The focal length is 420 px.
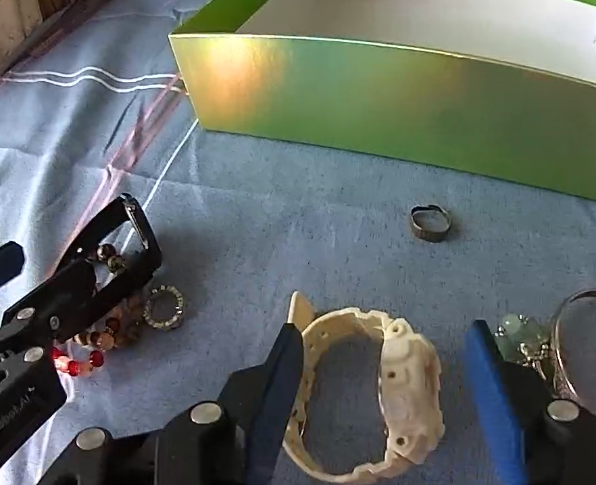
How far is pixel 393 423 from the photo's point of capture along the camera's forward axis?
0.110m

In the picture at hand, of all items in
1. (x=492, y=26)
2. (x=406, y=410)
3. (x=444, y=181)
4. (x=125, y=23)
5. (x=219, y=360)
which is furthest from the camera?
(x=125, y=23)

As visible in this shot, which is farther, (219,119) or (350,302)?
(219,119)

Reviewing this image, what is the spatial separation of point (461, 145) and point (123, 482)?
0.197m

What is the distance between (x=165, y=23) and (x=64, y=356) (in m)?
0.348

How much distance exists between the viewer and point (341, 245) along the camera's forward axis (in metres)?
0.198

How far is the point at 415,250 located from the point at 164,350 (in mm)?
126

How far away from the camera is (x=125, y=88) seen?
31.9 centimetres

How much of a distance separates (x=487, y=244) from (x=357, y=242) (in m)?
0.063

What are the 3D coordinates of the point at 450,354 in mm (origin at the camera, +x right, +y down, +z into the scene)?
(61, 47, 158)

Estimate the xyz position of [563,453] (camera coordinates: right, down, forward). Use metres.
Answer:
(0.045, 0.039, 0.056)

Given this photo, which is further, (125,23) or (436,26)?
(125,23)

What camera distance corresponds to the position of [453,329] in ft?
0.538

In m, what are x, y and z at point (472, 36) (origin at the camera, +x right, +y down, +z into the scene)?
(0.130, -0.163, 0.278)

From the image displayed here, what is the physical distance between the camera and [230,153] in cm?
24.7

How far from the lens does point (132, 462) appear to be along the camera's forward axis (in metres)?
0.073

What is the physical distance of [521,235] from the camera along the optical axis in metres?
0.182

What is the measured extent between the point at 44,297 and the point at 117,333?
0.042 m

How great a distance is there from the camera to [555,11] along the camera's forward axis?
0.259 meters

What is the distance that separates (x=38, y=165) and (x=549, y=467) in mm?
354

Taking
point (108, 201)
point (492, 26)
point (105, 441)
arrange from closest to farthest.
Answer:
point (105, 441) → point (108, 201) → point (492, 26)

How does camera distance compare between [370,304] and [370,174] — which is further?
[370,174]

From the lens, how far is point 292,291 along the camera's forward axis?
18.8 cm
